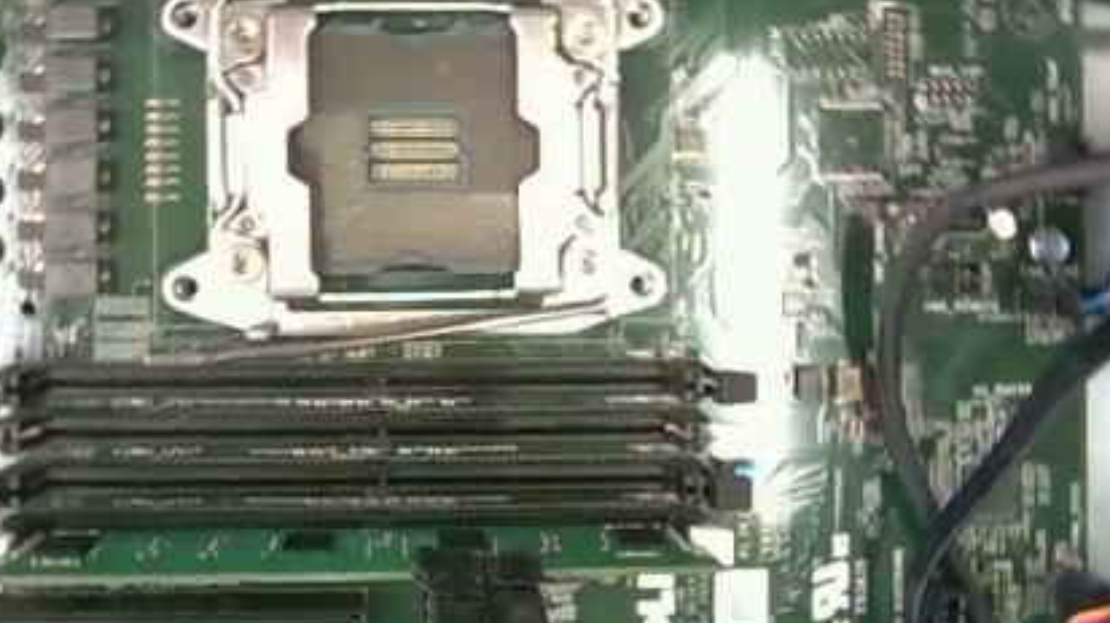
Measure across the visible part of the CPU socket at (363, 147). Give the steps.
Real size ~ 8.4 cm
Edges: (209, 149), (620, 145)
Size in the image = sqrt((620 - 209)**2 + (149 - 145)**2) = 411 px
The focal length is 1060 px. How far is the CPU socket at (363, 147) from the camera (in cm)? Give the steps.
Distance = focal length * real size / size in the image = 1060 * 8.4 / 411 = 21.7 cm
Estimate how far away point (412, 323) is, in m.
0.217
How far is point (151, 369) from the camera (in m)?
0.214
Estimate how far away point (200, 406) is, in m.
0.216
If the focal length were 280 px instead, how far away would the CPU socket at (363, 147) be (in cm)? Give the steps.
Distance = focal length * real size / size in the image = 280 * 8.4 / 411 = 5.7 cm
